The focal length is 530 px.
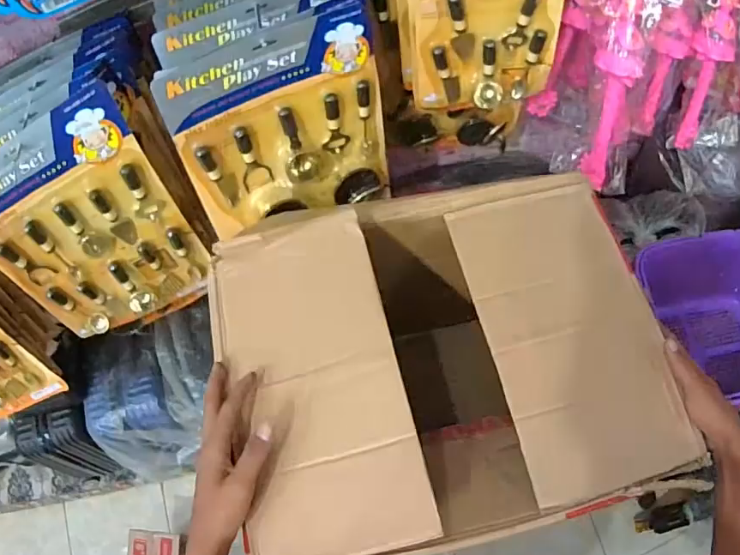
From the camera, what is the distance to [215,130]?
0.640 meters

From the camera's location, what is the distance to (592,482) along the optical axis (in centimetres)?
41.1

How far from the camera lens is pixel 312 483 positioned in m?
0.431

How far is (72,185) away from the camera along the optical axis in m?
0.611

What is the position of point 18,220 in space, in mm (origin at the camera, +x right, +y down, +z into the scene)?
(-483, -82, 605)

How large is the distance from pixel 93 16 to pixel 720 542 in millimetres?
1062

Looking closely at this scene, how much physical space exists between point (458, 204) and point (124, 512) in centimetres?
159.2

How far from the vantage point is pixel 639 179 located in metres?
1.398

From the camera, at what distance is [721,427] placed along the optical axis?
0.399m

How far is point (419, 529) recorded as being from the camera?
383mm

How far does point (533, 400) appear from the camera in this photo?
1.492 feet

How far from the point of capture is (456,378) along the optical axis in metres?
0.783

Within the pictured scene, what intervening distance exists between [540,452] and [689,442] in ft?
0.500

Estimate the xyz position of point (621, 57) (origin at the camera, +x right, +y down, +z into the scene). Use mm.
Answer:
(365, -329, 666)

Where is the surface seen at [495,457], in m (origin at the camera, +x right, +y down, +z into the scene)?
(0.126, 0.182, 0.503)
